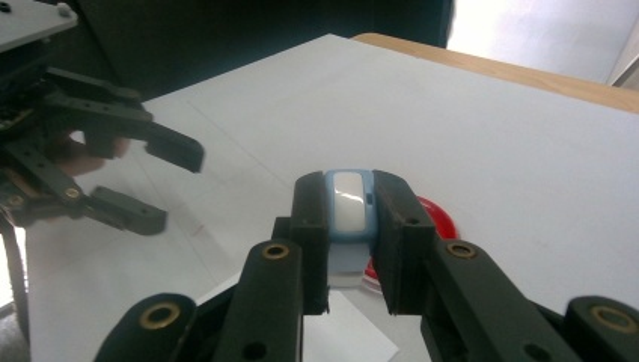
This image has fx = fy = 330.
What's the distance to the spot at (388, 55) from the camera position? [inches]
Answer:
19.3
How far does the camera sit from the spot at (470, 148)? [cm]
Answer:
29.7
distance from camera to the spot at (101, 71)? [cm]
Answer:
99.8
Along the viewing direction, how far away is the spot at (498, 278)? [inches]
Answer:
2.4
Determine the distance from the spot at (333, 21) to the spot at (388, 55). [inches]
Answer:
35.6
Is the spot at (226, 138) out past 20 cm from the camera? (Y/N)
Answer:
Y
